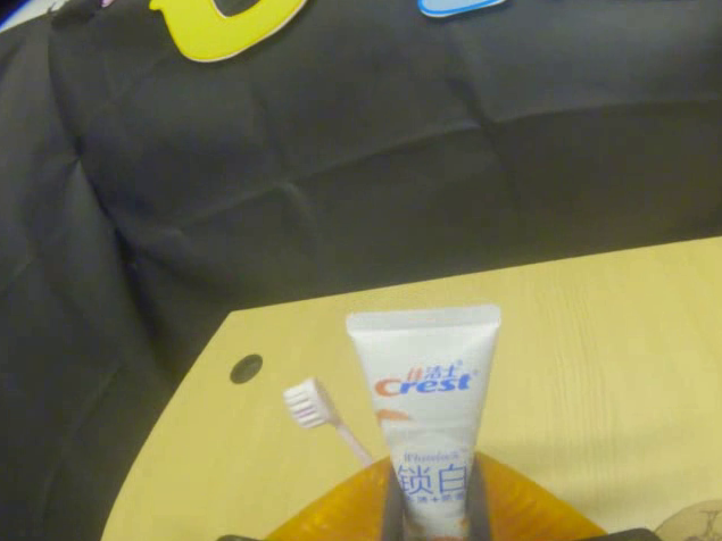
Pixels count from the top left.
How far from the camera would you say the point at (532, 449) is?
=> Roughly 22.4 cm from the viewpoint.
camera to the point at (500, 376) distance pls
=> Around 30.5 cm.
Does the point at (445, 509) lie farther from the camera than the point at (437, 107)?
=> no
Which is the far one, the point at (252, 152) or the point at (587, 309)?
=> The point at (252, 152) is deeper.
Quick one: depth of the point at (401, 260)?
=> About 54.9 cm.
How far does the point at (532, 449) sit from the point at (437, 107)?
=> Straight line: 43.2 cm.
